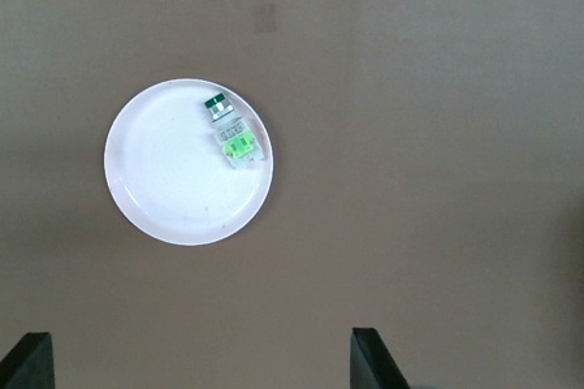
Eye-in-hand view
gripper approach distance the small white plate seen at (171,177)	407 mm
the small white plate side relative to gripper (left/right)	left
